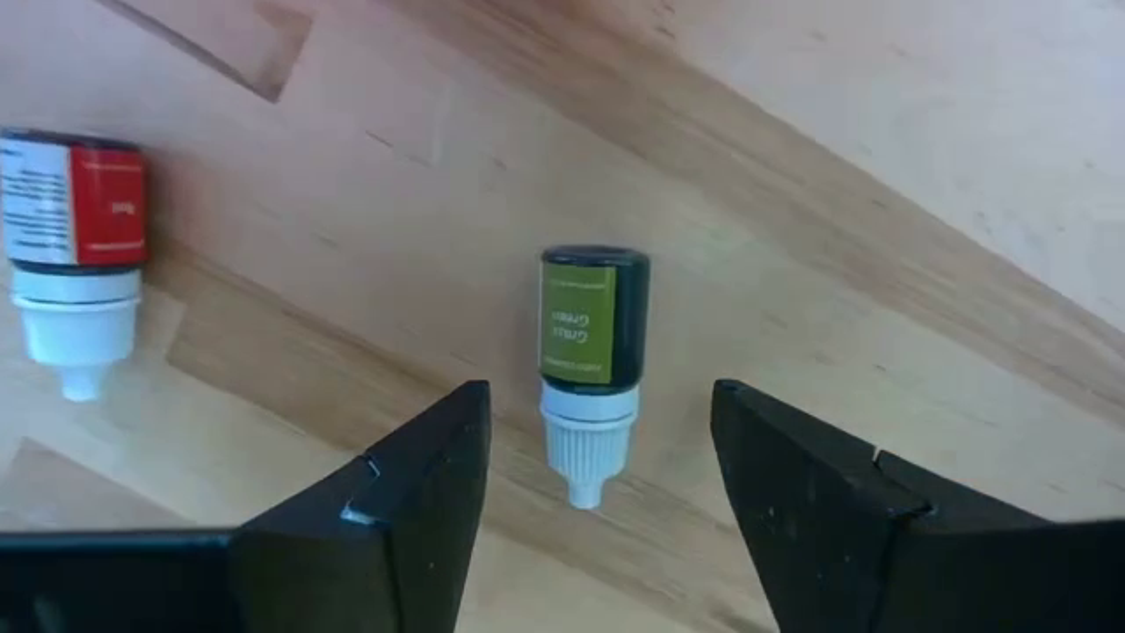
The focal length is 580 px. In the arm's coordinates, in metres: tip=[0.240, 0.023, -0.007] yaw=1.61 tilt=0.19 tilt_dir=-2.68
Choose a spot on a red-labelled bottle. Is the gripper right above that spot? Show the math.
Red-labelled bottle: pixel (76, 208)
Spot straight below the gripper: (616, 412)
Offset right in the image ≈ -0.090 m
Offset up in the image ≈ 0.038 m
Image right, in the arm's axes = (cos(yaw), sin(yaw)) = (cos(1.61), sin(1.61)) = (-0.039, 0.999)
Image up, in the arm's axes = (-sin(yaw), cos(yaw)) = (-0.999, -0.039)
Move = offset right * image right + offset up * image up = -0.090 * (-0.039, 0.999) + 0.038 * (-0.999, -0.039) = (-0.034, -0.091) m
Goal = tip + move = (0.240, 0.023) + (-0.034, -0.091) = (0.206, -0.068) m
Distance to move = sqrt((-0.034)^2 + (-0.091)^2) = 0.097 m
Lined up (within 0.02 m)? 0.097 >= 0.02, so no
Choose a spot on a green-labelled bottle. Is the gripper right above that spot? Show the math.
Green-labelled bottle: pixel (593, 334)
Spot straight below the gripper: (616, 412)
Offset right in the image ≈ -0.004 m
Offset up in the image ≈ 0.017 m
Image right, in the arm's axes = (cos(yaw), sin(yaw)) = (cos(1.61), sin(1.61)) = (-0.039, 0.999)
Image up, in the arm's axes = (-sin(yaw), cos(yaw)) = (-0.999, -0.039)
Move = offset right * image right + offset up * image up = -0.004 * (-0.039, 0.999) + 0.017 * (-0.999, -0.039) = (-0.017, -0.005) m
Goal = tip + move = (0.240, 0.023) + (-0.017, -0.005) = (0.223, 0.018) m
Distance to move = sqrt((-0.017)^2 + (-0.005)^2) = 0.018 m
Lined up (within 0.02 m)? 0.018 < 0.02, so yes
